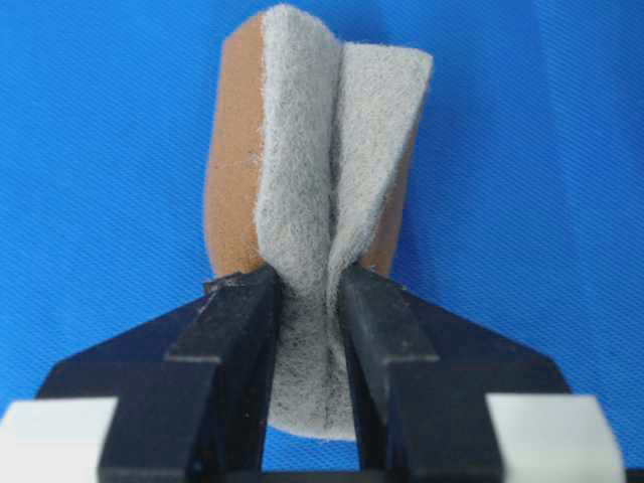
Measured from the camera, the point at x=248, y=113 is 16.1 cm away.
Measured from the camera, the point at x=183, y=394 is 7.7 cm away.
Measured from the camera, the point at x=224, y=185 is 16.4 cm away.
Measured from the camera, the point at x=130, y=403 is 7.5 cm away.
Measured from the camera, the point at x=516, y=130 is 20.0 cm away.
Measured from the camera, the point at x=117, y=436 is 7.0 cm away.
